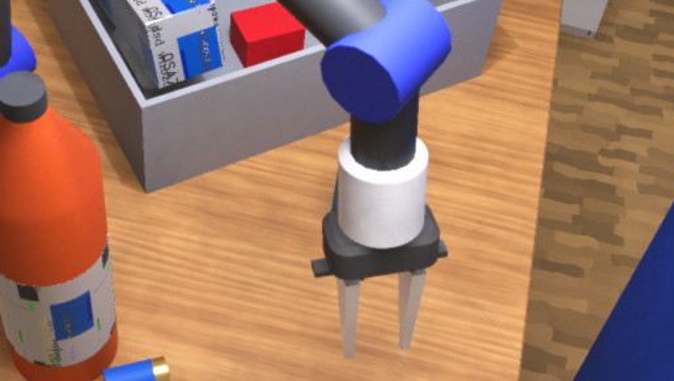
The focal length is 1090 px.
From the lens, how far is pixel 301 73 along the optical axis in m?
0.99

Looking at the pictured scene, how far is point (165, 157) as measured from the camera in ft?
3.22

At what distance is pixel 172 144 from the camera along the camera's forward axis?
97.2 cm

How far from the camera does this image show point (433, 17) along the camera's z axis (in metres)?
0.62

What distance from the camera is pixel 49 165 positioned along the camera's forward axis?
686 millimetres

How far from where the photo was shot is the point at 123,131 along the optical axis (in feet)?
3.29

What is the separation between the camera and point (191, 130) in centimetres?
97.0
